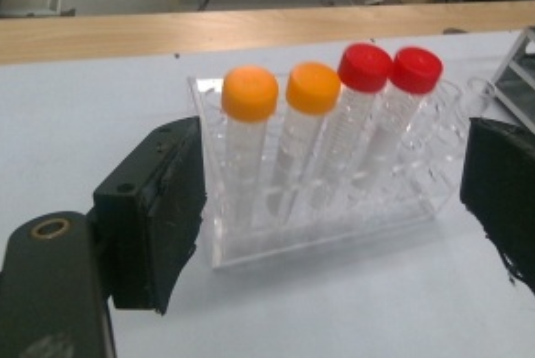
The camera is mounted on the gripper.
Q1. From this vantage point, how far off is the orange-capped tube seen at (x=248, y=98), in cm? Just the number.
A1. 14.6

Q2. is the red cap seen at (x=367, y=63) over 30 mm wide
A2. no

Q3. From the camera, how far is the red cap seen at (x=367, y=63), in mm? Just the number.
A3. 158

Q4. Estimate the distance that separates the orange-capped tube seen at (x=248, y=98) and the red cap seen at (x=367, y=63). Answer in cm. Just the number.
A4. 5.0

